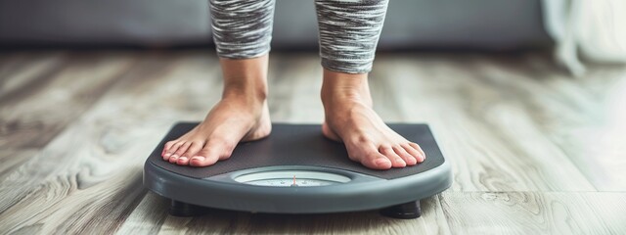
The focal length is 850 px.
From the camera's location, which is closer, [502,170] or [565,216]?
[565,216]

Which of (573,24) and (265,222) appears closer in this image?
(265,222)

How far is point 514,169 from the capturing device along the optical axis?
4.50 feet

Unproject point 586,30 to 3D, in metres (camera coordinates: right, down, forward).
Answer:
(0.71, -0.23, 2.21)

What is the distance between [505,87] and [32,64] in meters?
1.22

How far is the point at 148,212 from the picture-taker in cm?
115

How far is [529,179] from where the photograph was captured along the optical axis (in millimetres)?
1317

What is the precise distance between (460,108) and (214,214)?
32.5 inches

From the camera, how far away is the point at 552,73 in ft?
7.06

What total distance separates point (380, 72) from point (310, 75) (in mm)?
182

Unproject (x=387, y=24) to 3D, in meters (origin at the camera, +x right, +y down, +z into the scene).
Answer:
(0.20, -0.25, 2.32)

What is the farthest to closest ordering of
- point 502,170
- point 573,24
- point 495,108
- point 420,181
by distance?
point 573,24 > point 495,108 > point 502,170 > point 420,181

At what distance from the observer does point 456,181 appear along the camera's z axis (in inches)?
51.3

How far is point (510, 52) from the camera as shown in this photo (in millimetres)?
2418

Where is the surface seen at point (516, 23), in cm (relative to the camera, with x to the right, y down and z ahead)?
(56, -26, 232)

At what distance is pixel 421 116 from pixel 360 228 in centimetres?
70

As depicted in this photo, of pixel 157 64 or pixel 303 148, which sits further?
pixel 157 64

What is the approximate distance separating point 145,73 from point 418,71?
27.5 inches

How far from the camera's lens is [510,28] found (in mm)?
2324

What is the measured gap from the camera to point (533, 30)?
233cm

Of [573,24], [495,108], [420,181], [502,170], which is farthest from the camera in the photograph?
[573,24]

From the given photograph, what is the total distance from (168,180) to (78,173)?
31cm

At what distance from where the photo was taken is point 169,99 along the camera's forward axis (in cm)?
190
